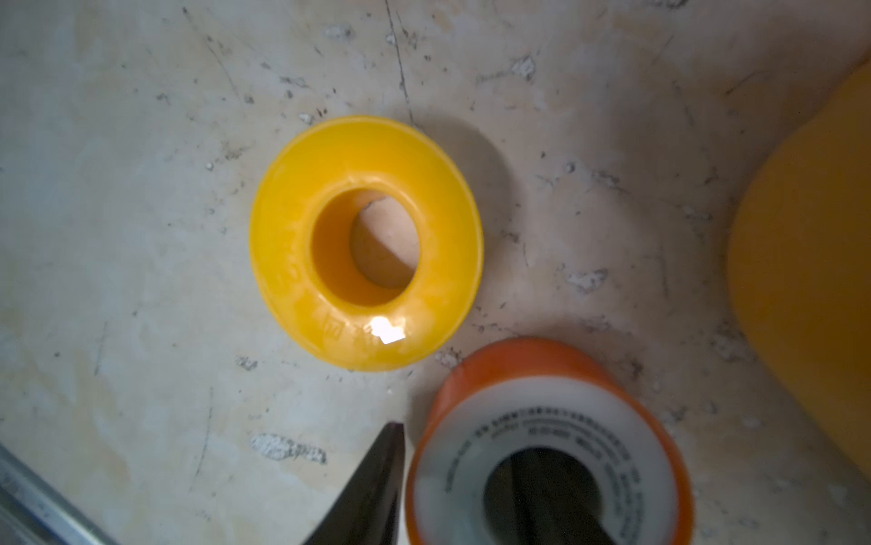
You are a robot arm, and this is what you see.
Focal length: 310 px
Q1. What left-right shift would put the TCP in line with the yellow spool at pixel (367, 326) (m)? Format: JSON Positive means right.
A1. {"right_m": -0.02}

